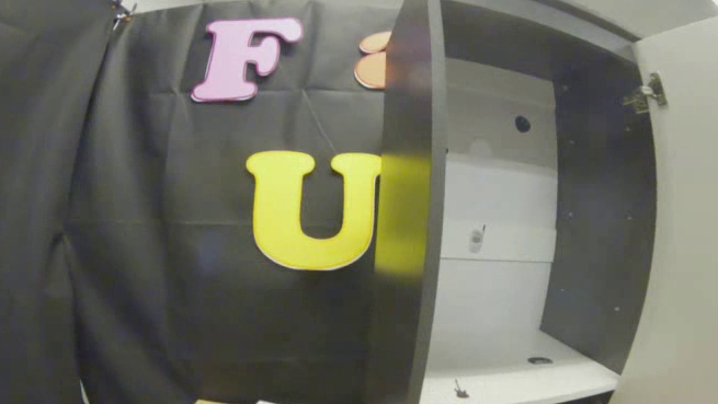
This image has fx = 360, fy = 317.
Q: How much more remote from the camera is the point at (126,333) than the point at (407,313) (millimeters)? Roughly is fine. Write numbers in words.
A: Three hundred fifty-one millimetres
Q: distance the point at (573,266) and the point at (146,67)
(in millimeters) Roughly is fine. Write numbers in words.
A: One thousand two hundred fifty-five millimetres
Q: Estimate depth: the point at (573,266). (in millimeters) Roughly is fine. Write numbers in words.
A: Five hundred ninety-one millimetres
